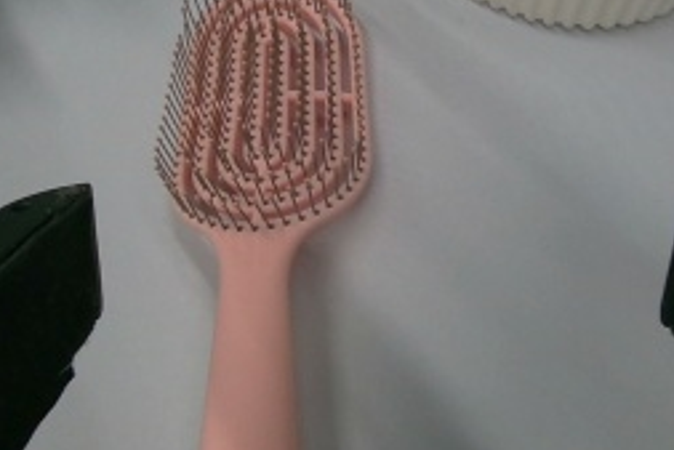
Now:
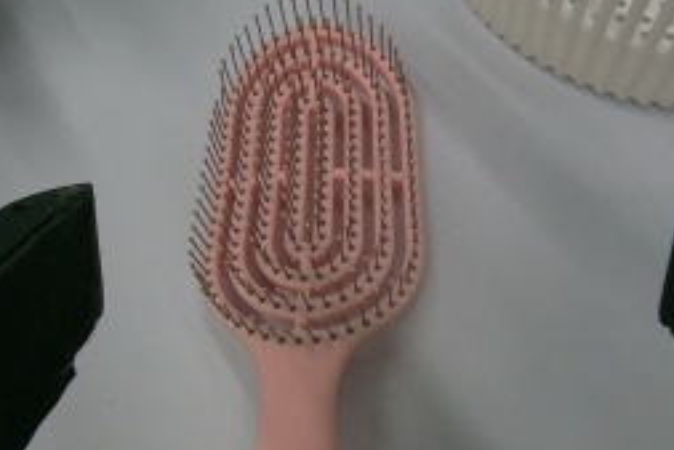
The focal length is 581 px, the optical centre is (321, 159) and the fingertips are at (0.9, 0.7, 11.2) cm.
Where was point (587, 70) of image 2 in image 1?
out of view
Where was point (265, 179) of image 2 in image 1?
[226, 104]
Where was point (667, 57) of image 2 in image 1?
out of view
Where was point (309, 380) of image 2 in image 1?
[264, 260]
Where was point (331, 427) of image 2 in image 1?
[284, 297]
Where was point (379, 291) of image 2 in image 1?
[329, 188]
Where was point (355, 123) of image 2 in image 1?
[308, 52]
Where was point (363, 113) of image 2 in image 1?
[315, 43]
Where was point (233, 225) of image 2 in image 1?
[197, 143]
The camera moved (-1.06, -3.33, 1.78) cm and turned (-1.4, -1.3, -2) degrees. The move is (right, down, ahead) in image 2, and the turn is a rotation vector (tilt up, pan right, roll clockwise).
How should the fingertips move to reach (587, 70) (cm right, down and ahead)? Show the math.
Same point in image 1: out of view, so can't triangulate
Depth ≈ 20.1 cm
Right of the camera = (x - centre x) * depth / focal length = (587 - 321) * 20.1 / 581 = 9.2 cm
Down from the camera = (y - centre y) * depth / focal length = (70 - 159) * 20.1 / 581 = -3.1 cm
Offset = (right, down, depth) - fingertips = (9.2, -3.1, 20.1) - (0.9, 0.7, 11.2) = (8.3, -3.8, 8.9) cm
Between the fingers? no
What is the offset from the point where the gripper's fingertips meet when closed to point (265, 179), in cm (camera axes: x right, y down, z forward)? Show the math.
Same point in image 1: (226, 104)
Lens distortion: small
Corrected for the turn = (226, 104) rotated by (1.4, 1.3, 2) degrees = (241, 87)
Shift in y = 87 - 179 = -92 px
Pixels from centre = 87 - 159 = -72 px
Depth = (focal length * move down - pixels from centre * move ahead) / shift = (581 * (-3.33) - (-72) * 1.78) / (-92) = (-1934.73 - (-128.16)) / (-92) = -1806.57 / (-92) = 19.6 cm
Right of the camera = (x - centre x) * depth / focal length = (265 - 321) * 19.6 / 581 = -1.9 cm
Down from the camera = (y - centre y) * depth / focal length = (179 - 159) * 19.6 / 581 = 0.7 cm
Offset = (right, down, depth) - fingertips = (-1.9, 0.7, 19.6) - (0.9, 0.7, 11.2) = (-2.8, 0.0, 8.4) cm
Between the fingers? no
